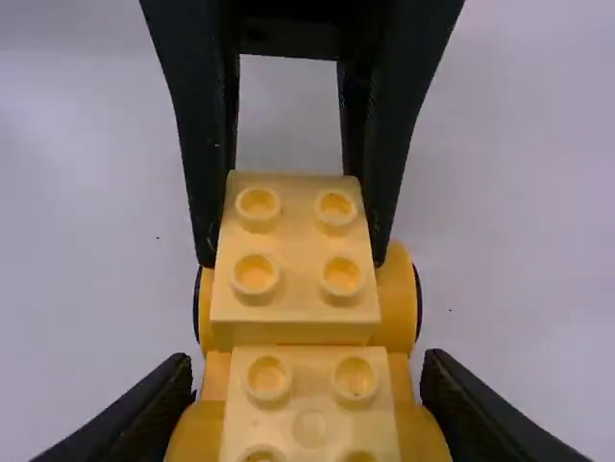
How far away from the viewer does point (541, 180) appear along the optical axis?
16.8cm

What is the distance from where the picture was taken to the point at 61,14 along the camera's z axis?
0.271 meters

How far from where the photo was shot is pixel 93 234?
0.144 meters

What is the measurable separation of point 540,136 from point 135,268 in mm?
197

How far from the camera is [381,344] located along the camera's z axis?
0.093 meters

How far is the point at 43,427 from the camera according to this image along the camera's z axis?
0.101 metres

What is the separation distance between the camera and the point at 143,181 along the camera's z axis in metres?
0.163

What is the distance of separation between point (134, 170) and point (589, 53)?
292mm

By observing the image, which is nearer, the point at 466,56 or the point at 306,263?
the point at 306,263

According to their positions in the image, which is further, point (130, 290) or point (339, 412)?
point (130, 290)

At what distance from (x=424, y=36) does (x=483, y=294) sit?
0.091 meters

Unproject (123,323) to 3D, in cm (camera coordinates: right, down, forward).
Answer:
(-6.0, 2.8, 12.1)

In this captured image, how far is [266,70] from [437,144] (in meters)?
0.112

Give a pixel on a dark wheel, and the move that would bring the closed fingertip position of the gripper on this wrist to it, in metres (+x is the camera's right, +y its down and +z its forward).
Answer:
[419,303], offset (0.030, -0.016, 0.009)

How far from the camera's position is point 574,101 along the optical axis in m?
0.211

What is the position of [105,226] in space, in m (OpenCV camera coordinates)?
(-0.079, -0.003, 0.146)

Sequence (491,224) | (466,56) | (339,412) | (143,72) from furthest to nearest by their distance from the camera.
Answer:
(466,56), (143,72), (491,224), (339,412)

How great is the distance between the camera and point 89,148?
17.6 centimetres
